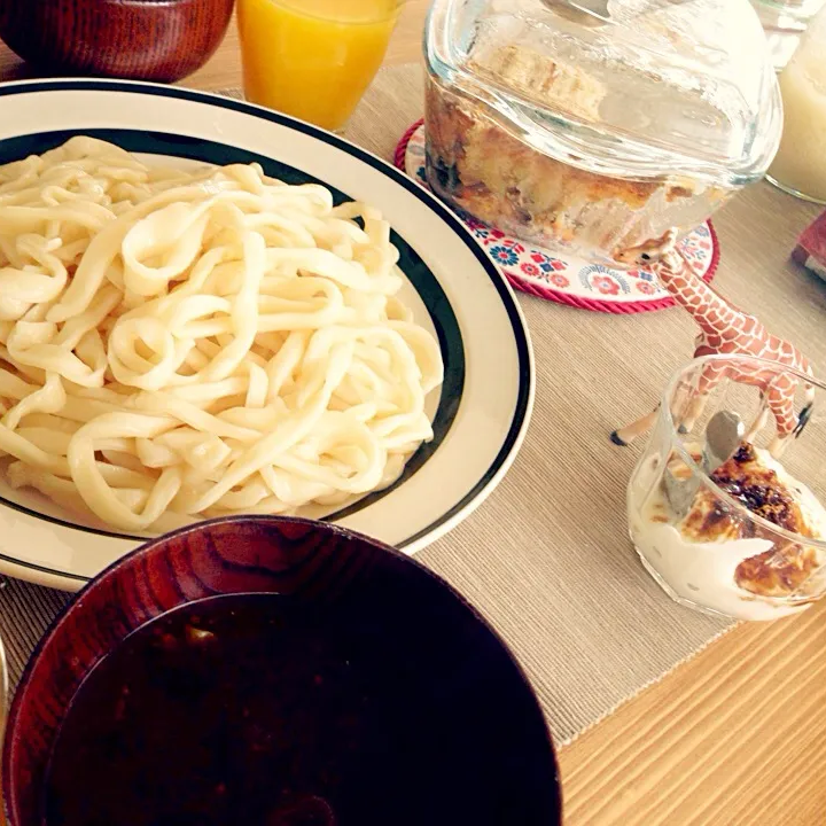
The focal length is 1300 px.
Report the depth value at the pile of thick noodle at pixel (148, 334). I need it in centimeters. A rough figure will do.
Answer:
Around 47 centimeters.
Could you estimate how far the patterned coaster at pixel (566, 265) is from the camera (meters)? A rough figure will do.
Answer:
Around 0.63 meters.
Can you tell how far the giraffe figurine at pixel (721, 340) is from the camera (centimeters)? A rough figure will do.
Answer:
Around 54 centimeters.
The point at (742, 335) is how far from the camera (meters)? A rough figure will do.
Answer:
Around 0.54 meters.
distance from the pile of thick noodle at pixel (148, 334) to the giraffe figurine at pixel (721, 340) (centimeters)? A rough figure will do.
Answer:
Around 24 centimeters.
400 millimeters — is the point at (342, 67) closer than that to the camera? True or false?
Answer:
False.
